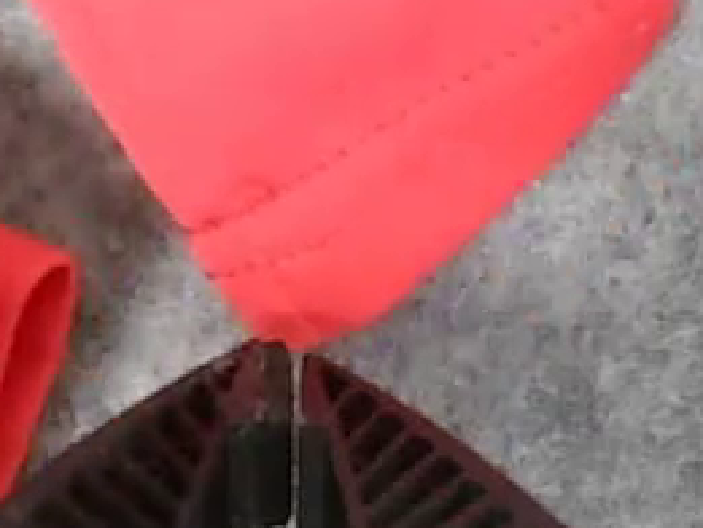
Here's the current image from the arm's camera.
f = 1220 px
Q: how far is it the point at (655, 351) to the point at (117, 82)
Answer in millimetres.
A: about 80 mm
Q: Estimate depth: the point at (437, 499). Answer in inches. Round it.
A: about 4 in
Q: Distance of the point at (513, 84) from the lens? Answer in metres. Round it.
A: about 0.13 m
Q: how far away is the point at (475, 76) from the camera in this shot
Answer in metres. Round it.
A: about 0.13 m
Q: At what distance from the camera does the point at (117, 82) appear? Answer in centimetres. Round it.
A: about 14 cm
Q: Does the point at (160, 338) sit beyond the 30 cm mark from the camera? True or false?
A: false
